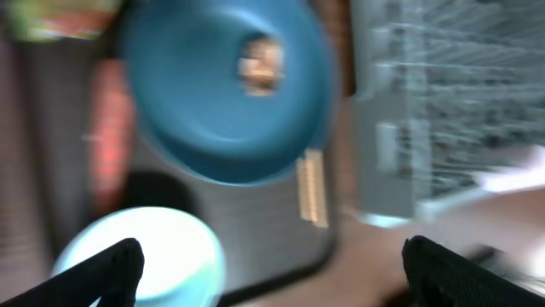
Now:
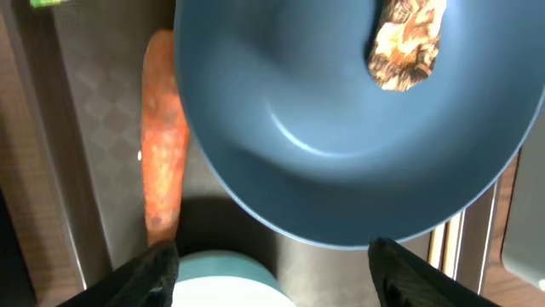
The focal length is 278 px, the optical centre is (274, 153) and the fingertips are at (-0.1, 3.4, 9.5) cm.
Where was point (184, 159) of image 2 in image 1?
[129, 139]
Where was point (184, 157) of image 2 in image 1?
[129, 137]
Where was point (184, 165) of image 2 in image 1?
[129, 144]
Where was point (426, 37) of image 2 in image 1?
[271, 67]
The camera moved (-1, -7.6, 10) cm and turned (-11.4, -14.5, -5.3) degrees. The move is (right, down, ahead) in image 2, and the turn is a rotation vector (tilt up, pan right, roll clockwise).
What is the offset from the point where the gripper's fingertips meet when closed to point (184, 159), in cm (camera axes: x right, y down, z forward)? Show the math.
Match in image 1: (129, 139)
Lens distortion: small
Without the rotation = (129, 139) rotated by (11.4, 14.5, 5.3) degrees = (211, 76)
Disparity in y = 76 - 159 = -83 px
Pixels from centre = 76 - 153 = -77 px
Depth = (focal length * move down - pixels from centre * move ahead) / disparity = (278 * (-7.6) - (-77) * 10) / (-83) = (-2112.8 - (-770)) / (-83) = -1342.8 / (-83) = 16.2 cm
Right of the camera = (x - centre x) * depth / focal length = (184 - 274) * 16.2 / 278 = -5.2 cm
Down from the camera = (y - centre y) * depth / focal length = (159 - 153) * 16.2 / 278 = 0.3 cm
From the fingertips = (right, down, depth) - fingertips = (-5.2, 0.3, 16.2) - (-0.1, 3.4, 9.5) = (-5.1, -3.1, 6.7) cm
Between the fingers? no
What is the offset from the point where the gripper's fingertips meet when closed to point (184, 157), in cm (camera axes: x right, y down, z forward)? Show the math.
Match in image 1: (129, 137)
Lens distortion: small
Without the rotation = (129, 137) rotated by (11.4, 14.5, 5.3) degrees = (211, 74)
Disparity in y = 74 - 157 = -83 px
Pixels from centre = 74 - 153 = -79 px
Depth = (focal length * move down - pixels from centre * move ahead) / disparity = (278 * (-7.6) - (-79) * 10) / (-83) = (-2112.8 - (-790)) / (-83) = -1322.8 / (-83) = 15.9 cm
Right of the camera = (x - centre x) * depth / focal length = (184 - 274) * 15.9 / 278 = -5.1 cm
Down from the camera = (y - centre y) * depth / focal length = (157 - 153) * 15.9 / 278 = 0.2 cm
From the fingertips = (right, down, depth) - fingertips = (-5.1, 0.2, 15.9) - (-0.1, 3.4, 9.5) = (-5.0, -3.2, 6.4) cm
Between the fingers? no
